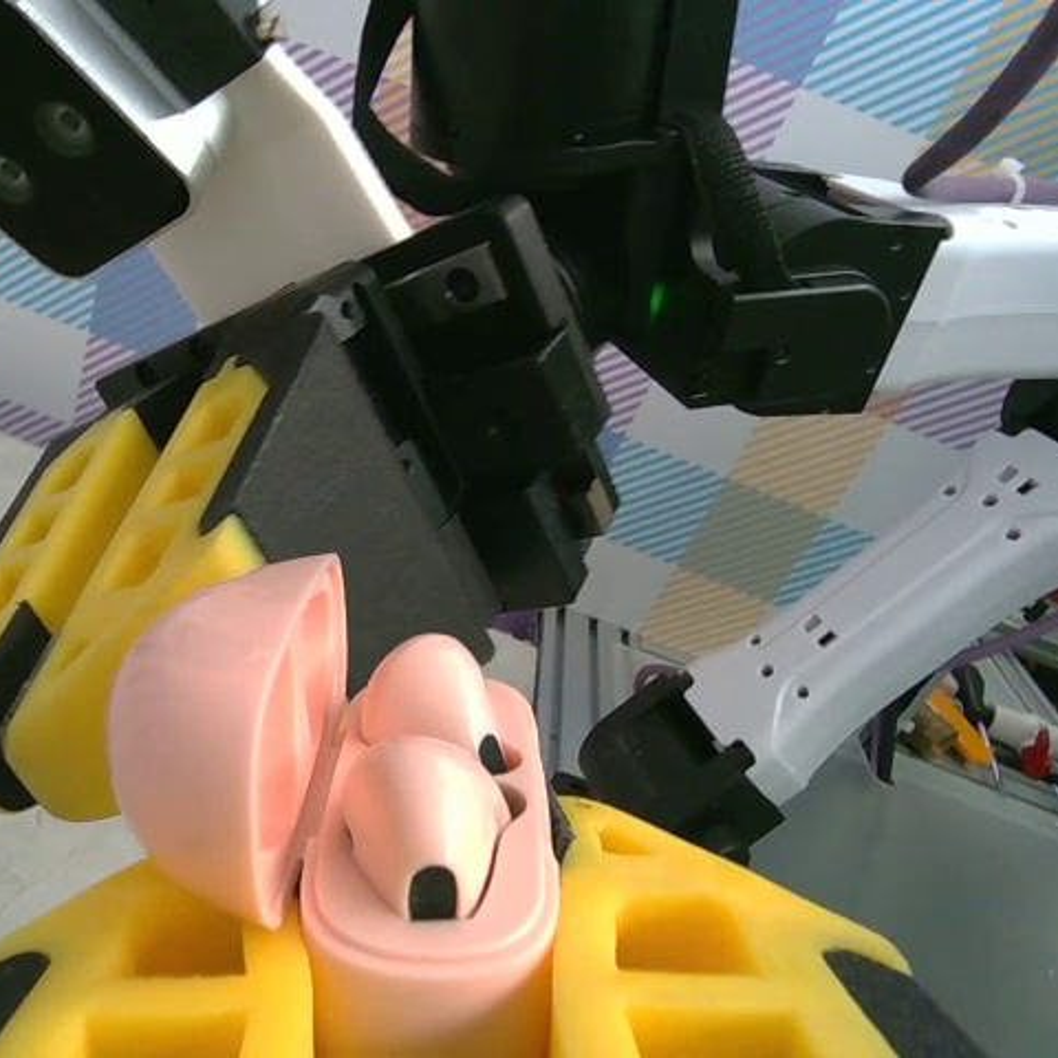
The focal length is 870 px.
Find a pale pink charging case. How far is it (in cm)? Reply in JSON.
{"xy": [241, 750], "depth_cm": 5.9}
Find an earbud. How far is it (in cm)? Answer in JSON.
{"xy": [426, 816], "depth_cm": 6.2}
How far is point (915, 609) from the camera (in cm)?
36.9
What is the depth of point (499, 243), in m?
0.135
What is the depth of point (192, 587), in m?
0.098
